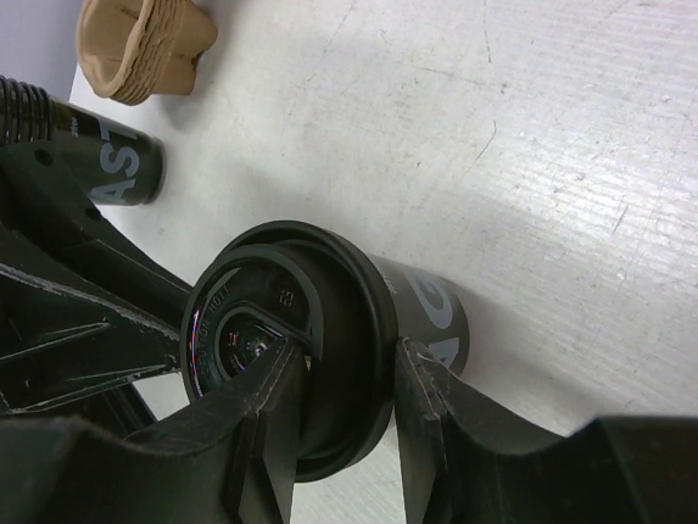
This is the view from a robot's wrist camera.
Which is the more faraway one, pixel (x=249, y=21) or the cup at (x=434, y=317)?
pixel (x=249, y=21)
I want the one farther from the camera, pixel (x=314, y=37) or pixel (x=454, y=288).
pixel (x=314, y=37)
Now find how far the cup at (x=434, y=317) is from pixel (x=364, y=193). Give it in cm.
10.4 centimetres
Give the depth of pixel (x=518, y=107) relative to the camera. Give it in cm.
21.5 centimetres
